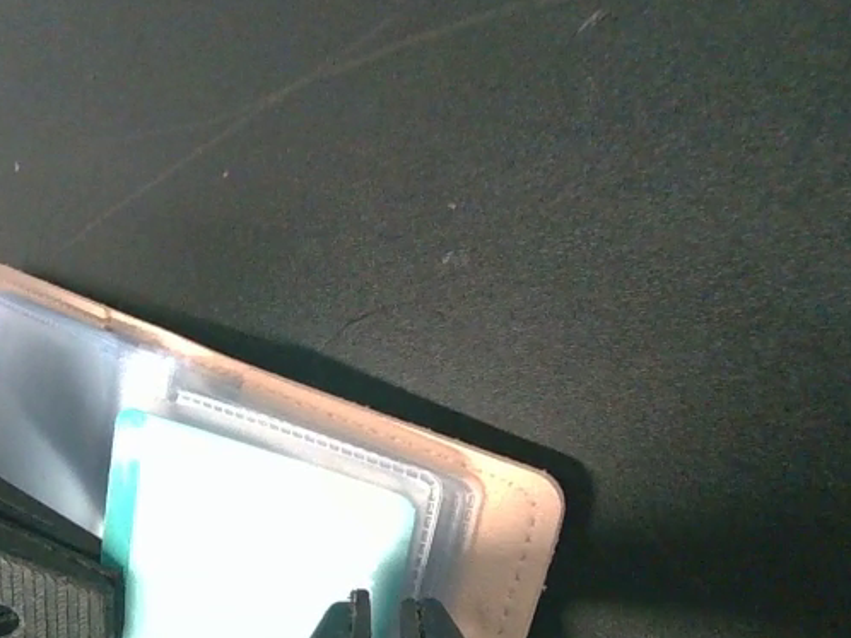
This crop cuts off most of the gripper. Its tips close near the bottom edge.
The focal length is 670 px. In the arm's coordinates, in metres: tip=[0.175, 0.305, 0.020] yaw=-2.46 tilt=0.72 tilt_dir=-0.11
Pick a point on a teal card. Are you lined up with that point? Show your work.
Teal card: at (233, 537)
Where the gripper would land if lowered straight down: (404, 625)
Offset right in the picture ≈ -0.028 m
Offset up in the picture ≈ 0.011 m
Picture right, in the arm's axes = (cos(yaw), sin(yaw)) = (cos(-2.46), sin(-2.46)) = (-0.777, -0.630)
Picture up, in the arm's axes = (-sin(yaw), cos(yaw)) = (0.630, -0.777)
Move = offset right · picture right + offset up · picture up = -0.028 · (-0.777, -0.630) + 0.011 · (0.630, -0.777) = (0.029, 0.009) m
Goal = tip + move = (0.175, 0.305) + (0.029, 0.009) = (0.204, 0.314) m
Distance to move = √(0.029² + 0.009²) = 0.030 m
Lined up (within 0.02 m)? 0.030 ≥ 0.02, so no
